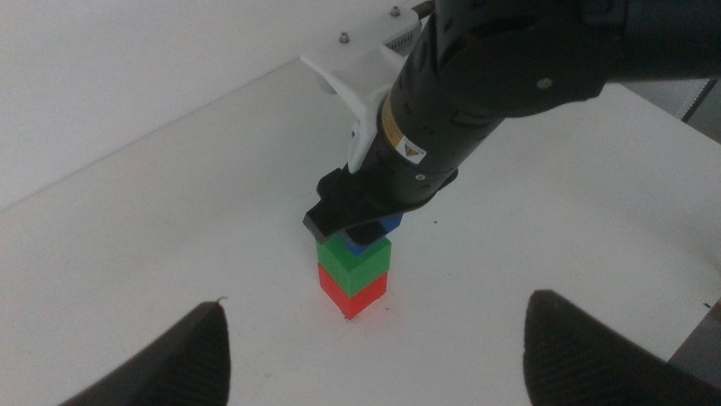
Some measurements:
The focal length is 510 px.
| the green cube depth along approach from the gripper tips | 29.9 cm |
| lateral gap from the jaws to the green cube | left 0.9 cm |
